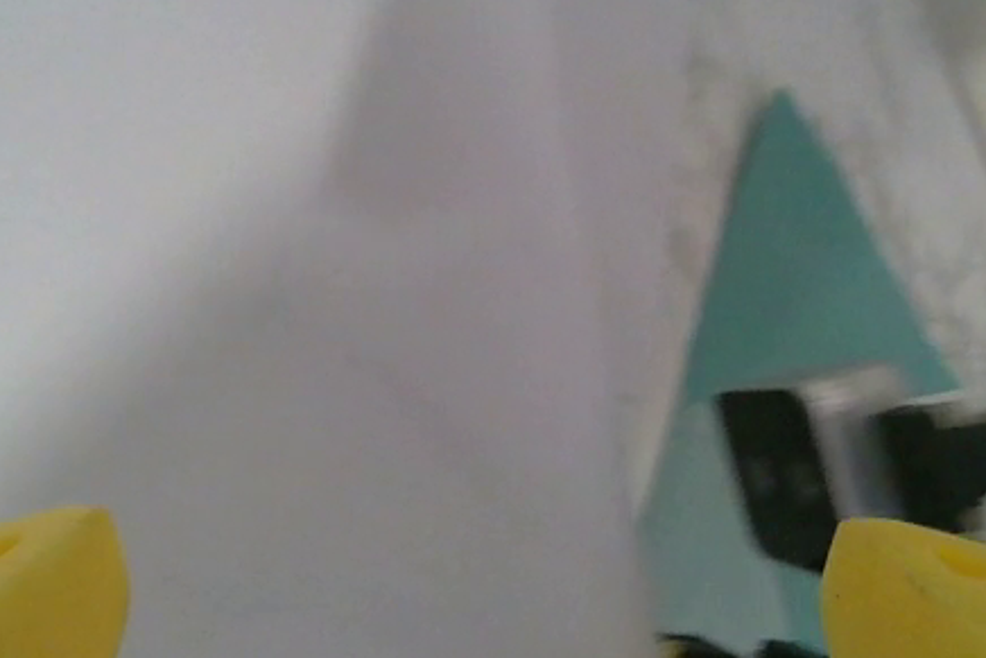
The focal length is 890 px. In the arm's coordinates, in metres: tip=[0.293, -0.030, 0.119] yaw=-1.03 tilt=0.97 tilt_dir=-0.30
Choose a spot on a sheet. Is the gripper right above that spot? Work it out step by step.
Sheet: pixel (245, 313)
Going straight down, the gripper lands at: (54, 455)
Gap right in the image ≈ 0.042 m
Gap up in the image ≈ 0.029 m
Image right, in the arm's axes = (cos(yaw), sin(yaw)) = (cos(-1.03), sin(-1.03)) = (0.515, -0.857)
Image up, in the arm's axes = (-sin(yaw), cos(yaw)) = (0.857, 0.515)
Move = gap right × image right + gap up × image up = 0.042 × (0.515, -0.857) + 0.029 × (0.857, 0.515) = (0.046, -0.021) m
Goal = tip + move = (0.293, -0.030) + (0.046, -0.021) = (0.339, -0.051) m
Distance to move = √(0.046² + (-0.021)²) = 0.051 m
Lined up (within 0.02 m)? 0.051 ≥ 0.02, so no
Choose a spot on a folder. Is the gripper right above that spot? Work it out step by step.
Folder: pixel (779, 265)
Going straight down, the gripper lands at: (54, 455)
Gap right in the image ≈ 0.316 m
Gap up in the image ≈ 0.060 m
Image right, in the arm's axes = (cos(yaw), sin(yaw)) = (cos(-1.03), sin(-1.03)) = (0.515, -0.857)
Image up, in the arm's axes = (-sin(yaw), cos(yaw)) = (0.857, 0.515)
Move = gap right × image right + gap up × image up = 0.316 × (0.515, -0.857) + 0.060 × (0.857, 0.515) = (0.214, -0.240) m
Goal = tip + move = (0.293, -0.030) + (0.214, -0.240) = (0.507, -0.270) m
Distance to move = √(0.214² + (-0.240)²) = 0.322 m
Lined up (within 0.02 m)? 0.322 ≥ 0.02, so no
